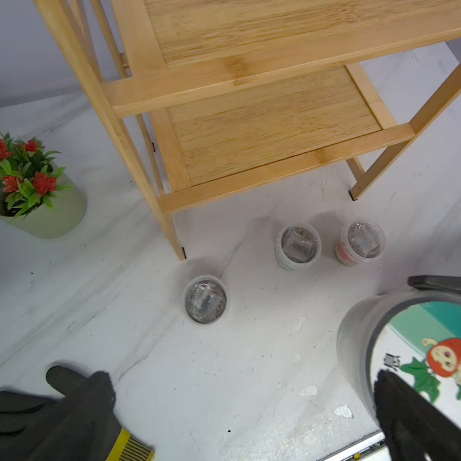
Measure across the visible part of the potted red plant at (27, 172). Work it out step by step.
True span ≈ 12.4 cm
Endpoints: (0, 217), (44, 145)
Apparent span = √((44 − 0)² + (217 − 145)²) = 84 px
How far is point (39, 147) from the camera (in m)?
0.377
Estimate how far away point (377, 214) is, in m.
0.511
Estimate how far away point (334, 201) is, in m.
0.512
